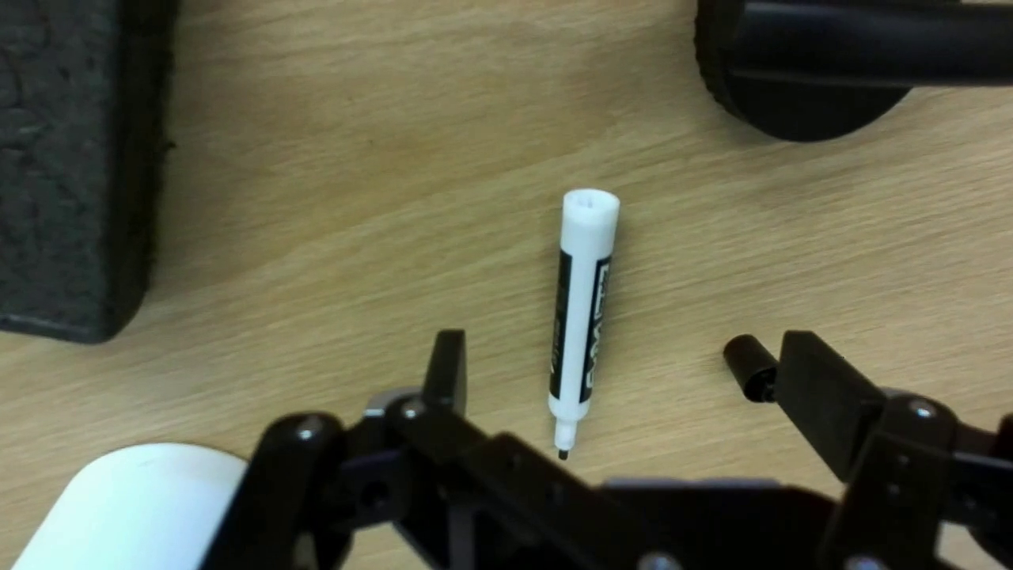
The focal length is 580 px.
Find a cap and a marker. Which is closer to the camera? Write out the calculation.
Cap: at (745, 363), depth ≈ 22.7 cm
Marker: at (582, 305), depth ≈ 19.8 cm
Depths: 19.8 < 22.7
Closer to the camera: marker
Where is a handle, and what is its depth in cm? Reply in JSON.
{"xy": [839, 48], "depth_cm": 12.8}
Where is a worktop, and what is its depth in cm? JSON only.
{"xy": [357, 221], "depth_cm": 19.5}
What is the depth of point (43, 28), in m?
0.131
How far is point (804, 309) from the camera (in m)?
0.237
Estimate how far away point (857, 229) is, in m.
0.221
